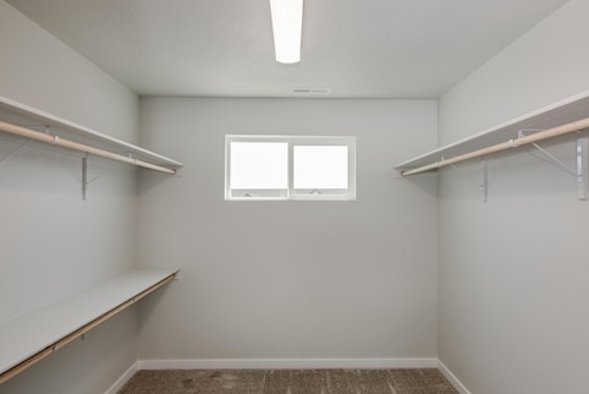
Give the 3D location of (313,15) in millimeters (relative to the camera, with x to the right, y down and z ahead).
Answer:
(104, -877, 1658)

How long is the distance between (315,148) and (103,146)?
1621 millimetres

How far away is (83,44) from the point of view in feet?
6.97

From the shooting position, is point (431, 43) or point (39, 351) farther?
point (431, 43)

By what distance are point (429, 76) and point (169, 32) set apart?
171cm

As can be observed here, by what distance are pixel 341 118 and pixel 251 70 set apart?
93 cm

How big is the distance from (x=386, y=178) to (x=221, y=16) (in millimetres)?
1805

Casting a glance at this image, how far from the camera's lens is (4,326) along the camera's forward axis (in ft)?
5.32

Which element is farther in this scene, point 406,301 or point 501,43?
point 406,301

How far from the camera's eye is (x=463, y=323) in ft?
7.64

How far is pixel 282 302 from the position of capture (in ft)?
9.55

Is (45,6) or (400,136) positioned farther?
(400,136)

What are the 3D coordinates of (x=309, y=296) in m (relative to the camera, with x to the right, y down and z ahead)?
(0.15, 0.88, 2.90)

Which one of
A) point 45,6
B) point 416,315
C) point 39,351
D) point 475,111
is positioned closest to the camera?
point 39,351

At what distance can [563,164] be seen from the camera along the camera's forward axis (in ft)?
4.64

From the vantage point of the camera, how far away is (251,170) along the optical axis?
3.11 meters

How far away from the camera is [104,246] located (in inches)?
98.5

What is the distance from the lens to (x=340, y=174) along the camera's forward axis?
306 centimetres

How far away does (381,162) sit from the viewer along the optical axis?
2918mm

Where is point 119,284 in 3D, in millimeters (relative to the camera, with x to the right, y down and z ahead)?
(-1175, 603, 2416)

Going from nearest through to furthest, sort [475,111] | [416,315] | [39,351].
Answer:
[39,351] < [475,111] < [416,315]

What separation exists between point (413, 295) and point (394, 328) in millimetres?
337

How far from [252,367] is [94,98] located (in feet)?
7.78
